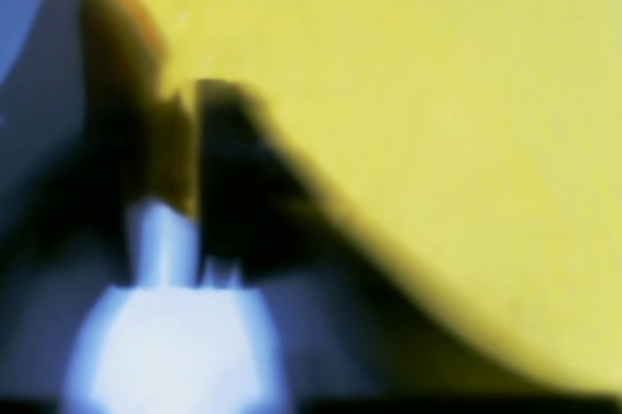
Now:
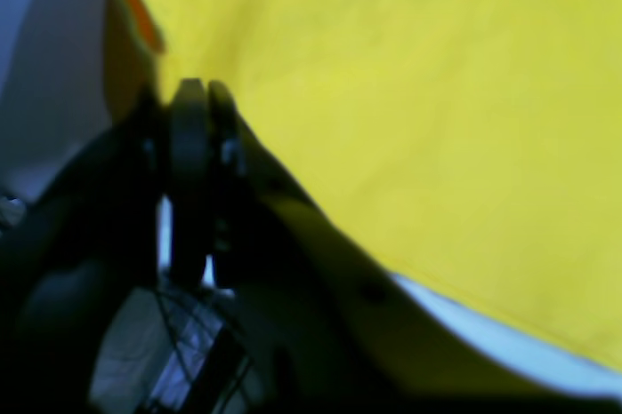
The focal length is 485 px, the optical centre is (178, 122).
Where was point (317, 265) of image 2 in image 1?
on the gripper
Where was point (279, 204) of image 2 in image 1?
on the gripper
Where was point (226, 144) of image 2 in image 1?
on the gripper
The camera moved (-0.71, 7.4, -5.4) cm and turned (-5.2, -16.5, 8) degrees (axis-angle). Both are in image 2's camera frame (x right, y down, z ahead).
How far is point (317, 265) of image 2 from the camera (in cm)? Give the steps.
Same point in image 1: it moves with the camera, so can't triangulate
Estimated depth: about 6.5 cm
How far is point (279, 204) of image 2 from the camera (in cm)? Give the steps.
Same point in image 1: it moves with the camera, so can't triangulate
Estimated depth: about 7.7 cm
